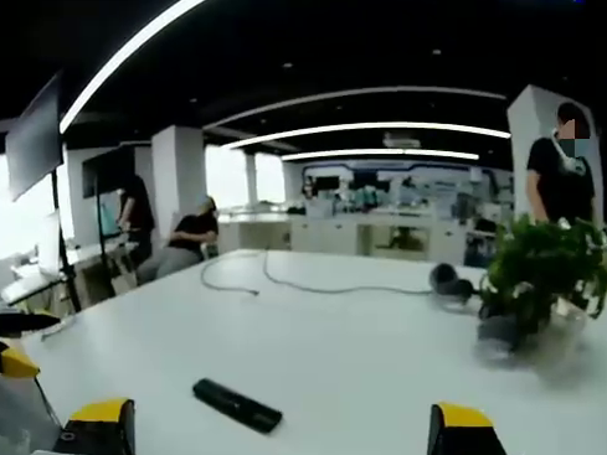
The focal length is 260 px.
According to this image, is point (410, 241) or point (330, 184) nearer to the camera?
point (410, 241)

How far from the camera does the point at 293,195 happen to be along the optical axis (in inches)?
176.02

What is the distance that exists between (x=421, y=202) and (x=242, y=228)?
8.057ft

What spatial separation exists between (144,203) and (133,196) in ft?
0.44

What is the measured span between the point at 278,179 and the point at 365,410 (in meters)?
4.27

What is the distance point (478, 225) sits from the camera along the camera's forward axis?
1.87 meters

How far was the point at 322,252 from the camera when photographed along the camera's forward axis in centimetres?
236.9

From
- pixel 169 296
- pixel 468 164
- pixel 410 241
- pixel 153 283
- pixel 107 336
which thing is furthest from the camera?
pixel 468 164

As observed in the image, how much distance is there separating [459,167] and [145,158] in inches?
171.22

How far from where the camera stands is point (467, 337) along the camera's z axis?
1.499 ft

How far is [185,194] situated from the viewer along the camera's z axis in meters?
2.49

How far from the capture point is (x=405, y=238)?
9.590 feet

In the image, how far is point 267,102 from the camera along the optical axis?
254.9 cm

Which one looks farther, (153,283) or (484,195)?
(484,195)

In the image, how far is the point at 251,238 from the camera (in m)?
2.71

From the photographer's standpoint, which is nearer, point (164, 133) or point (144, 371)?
point (144, 371)

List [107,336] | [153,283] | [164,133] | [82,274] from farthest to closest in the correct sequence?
1. [164,133]
2. [82,274]
3. [153,283]
4. [107,336]

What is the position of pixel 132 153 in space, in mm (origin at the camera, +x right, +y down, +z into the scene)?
(-1373, -686, 1785)

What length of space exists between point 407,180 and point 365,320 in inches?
135.19

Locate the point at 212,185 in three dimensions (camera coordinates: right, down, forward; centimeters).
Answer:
(-122.9, -61.5, 346.1)

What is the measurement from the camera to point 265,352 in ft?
1.48

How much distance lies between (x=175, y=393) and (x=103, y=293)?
2403 millimetres

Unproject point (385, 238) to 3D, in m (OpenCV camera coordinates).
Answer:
(0.962, 0.108, 2.991)
